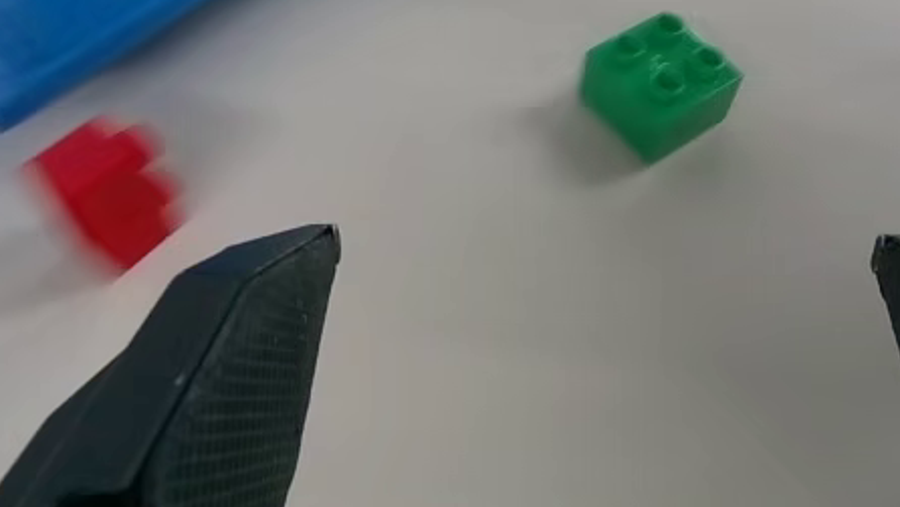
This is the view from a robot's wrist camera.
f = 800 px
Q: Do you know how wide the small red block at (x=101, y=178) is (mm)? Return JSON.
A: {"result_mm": 22}
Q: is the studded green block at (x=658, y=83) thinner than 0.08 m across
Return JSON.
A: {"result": true}
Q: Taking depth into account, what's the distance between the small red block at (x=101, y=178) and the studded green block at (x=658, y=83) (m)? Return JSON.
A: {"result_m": 0.134}
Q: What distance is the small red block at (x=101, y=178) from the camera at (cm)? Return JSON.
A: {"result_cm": 17.1}
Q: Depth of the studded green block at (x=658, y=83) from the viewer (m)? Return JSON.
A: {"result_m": 0.212}
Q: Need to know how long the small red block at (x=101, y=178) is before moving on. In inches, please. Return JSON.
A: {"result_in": 1.2}
